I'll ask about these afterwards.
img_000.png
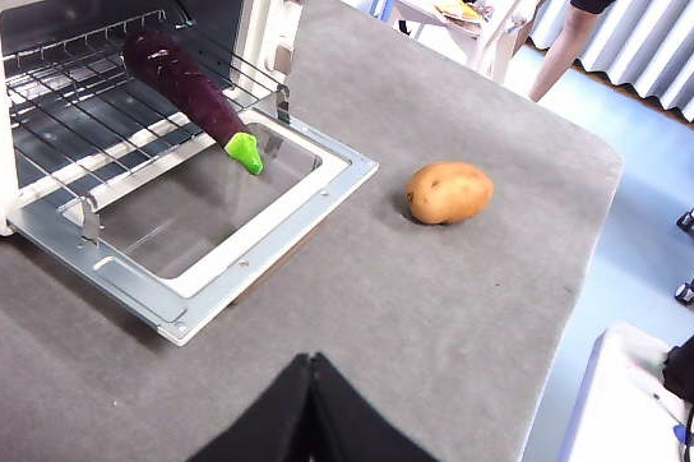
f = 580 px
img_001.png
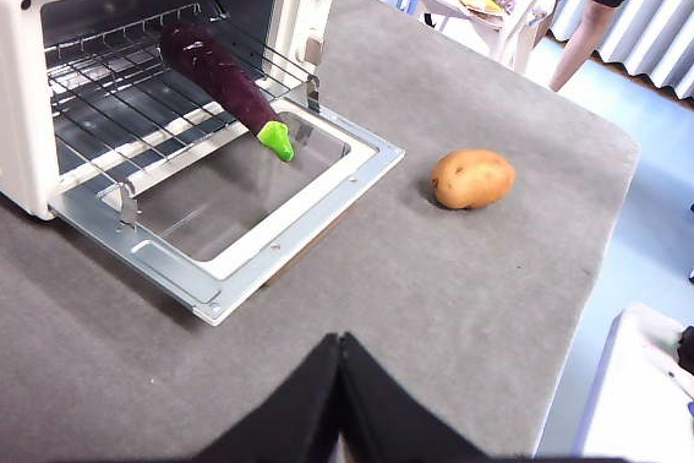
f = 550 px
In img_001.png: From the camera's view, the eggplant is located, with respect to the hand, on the left.
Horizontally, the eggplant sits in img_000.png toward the left.
